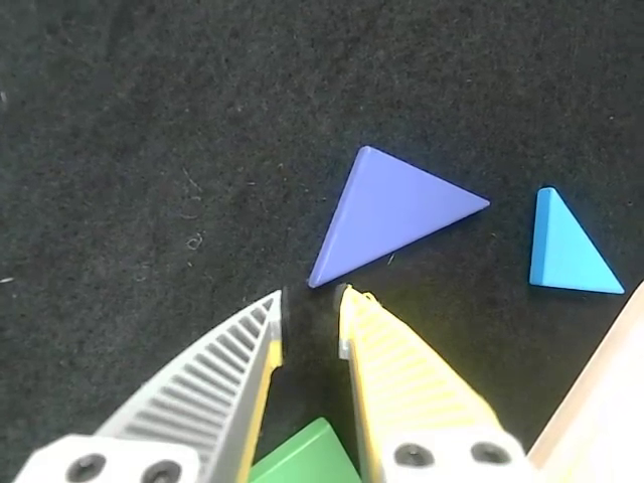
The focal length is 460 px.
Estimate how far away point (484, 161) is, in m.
0.16
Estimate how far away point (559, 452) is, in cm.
16.2
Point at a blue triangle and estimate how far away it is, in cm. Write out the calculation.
Location: (392, 203)
Edge pixels: (357, 155), (400, 246)
Size in pixels = √((400 − 357)² + (246 − 155)²) = 101 px
Actual size ≈ 3.3 cm
Distance from the camera = focal length × actual size / size in pixels = 460 × 3.3 / 101 = 15.0 cm
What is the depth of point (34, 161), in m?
0.14
